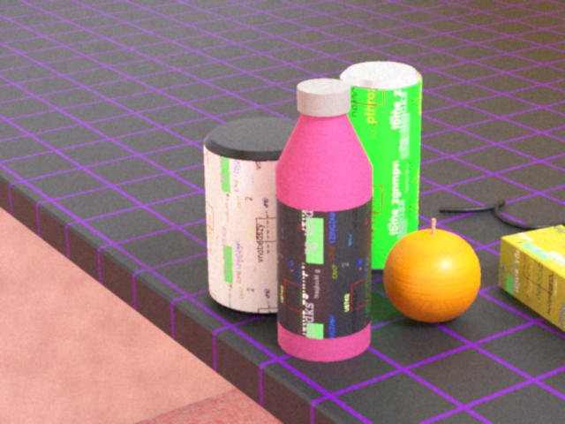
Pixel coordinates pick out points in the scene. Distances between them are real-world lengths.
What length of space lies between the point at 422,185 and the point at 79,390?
1.166m

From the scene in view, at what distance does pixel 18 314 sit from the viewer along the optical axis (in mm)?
1967

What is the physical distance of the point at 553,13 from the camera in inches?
61.15

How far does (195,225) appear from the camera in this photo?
96.2cm

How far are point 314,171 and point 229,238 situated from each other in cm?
10.0

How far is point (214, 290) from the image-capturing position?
0.833 meters

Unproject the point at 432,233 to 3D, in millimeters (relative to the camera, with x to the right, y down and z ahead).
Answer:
(91, 13, 800)

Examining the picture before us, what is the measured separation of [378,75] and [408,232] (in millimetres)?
109

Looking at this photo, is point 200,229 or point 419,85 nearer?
point 419,85

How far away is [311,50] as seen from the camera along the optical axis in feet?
4.632

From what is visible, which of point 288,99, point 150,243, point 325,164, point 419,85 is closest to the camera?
point 325,164

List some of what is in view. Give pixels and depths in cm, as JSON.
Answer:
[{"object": "can", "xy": [388, 147], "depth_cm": 84.4}]

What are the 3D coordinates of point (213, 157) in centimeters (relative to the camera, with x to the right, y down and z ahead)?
(-4.2, -3.3, 79.6)

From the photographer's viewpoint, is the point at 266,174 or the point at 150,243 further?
the point at 150,243

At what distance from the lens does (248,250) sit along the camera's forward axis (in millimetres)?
803

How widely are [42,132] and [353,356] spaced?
1.618ft

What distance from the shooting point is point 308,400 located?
0.729 m

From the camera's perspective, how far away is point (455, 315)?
801 mm
